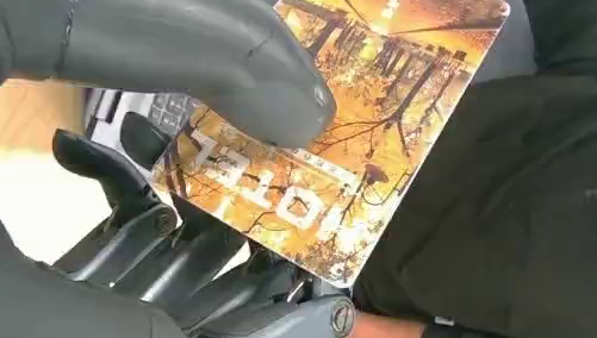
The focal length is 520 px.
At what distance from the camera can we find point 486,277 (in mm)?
582

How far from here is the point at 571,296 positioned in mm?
528

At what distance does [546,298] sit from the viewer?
53.9cm

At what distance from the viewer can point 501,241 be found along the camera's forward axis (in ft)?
1.898

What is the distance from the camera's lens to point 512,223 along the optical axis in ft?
1.886

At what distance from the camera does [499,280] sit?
57.0cm

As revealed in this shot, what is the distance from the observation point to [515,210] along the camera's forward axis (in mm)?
578
